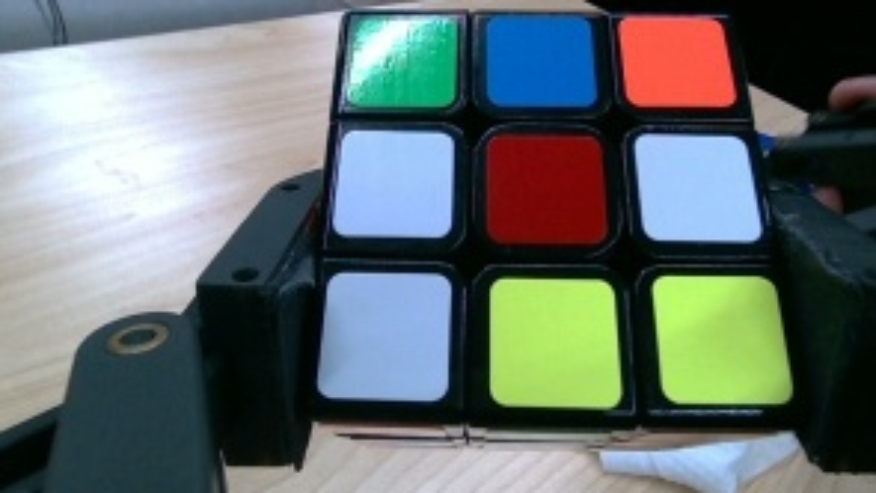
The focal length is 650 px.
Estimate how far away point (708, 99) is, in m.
0.09
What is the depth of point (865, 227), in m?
0.20
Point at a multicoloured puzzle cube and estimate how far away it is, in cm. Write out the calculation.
Pixel: (541, 212)
Edge pixels: (550, 439), (555, 14)
Apparent size = sqrt((555 - 550)**2 + (439 - 14)**2) = 425 px
True size ~ 6.0 cm
Distance = focal length * true size / apparent size = 650 * 6.0 / 425 = 9.2 cm
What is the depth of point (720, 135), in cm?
8.9
